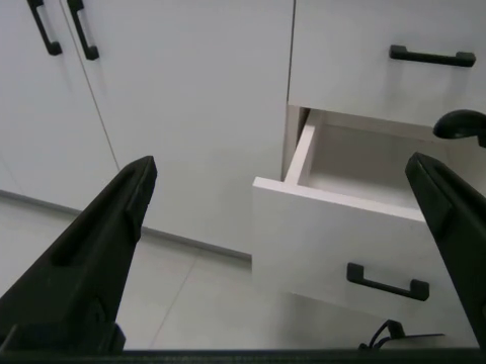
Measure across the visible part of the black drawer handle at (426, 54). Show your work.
Real span: about 10.4 cm
Edge pixels: (389, 51), (475, 60)
Span in the image = sqrt((475 - 389)^2 + (60 - 51)^2) = 86 px
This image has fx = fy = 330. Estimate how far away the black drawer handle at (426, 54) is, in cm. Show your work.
Distance from the camera = focal length * real span / span in the image = 330 * 10.4 / 86 = 39.9 cm
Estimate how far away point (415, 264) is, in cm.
39.8
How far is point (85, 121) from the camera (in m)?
0.68
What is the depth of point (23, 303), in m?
0.07
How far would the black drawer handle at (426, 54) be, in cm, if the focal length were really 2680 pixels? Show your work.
Distance from the camera = focal length * real span / span in the image = 2680 * 10.4 / 86 = 324.1 cm
